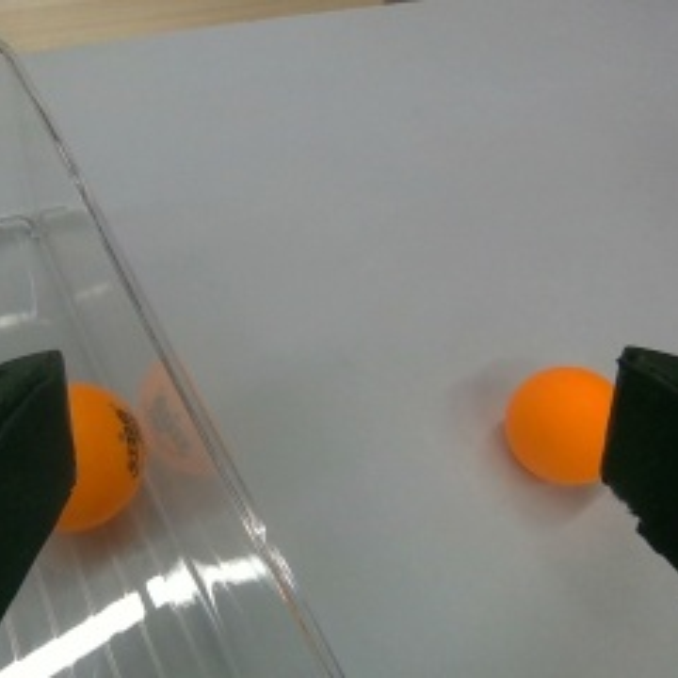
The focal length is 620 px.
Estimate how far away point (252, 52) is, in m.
0.35
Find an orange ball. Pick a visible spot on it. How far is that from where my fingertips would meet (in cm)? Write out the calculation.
Where the fingertips would meet: pixel (329, 379), depth ≈ 11.4 cm
Orange ball: pixel (557, 413), depth ≈ 19.7 cm
Forward = object depth − fingertip depth = 19.7 − 11.4 = 8.3 cm
Right of the fingertips ≈ 8.1 cm
Down from the fingertips ≈ 1.7 cm
Straight-line distance = √(forward² + right² + down²) = √(8.3² + 8.1² + 1.7²) = 11.7 cm
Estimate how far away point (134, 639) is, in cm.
17.0
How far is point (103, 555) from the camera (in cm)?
18.2
